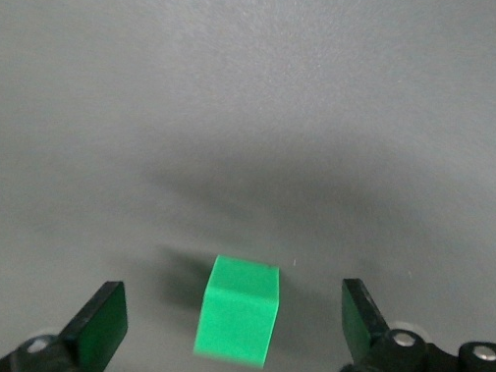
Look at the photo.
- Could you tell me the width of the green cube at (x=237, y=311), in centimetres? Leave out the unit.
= 3.3
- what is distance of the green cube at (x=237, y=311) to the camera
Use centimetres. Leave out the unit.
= 16.9
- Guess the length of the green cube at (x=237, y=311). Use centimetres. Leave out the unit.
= 4.7
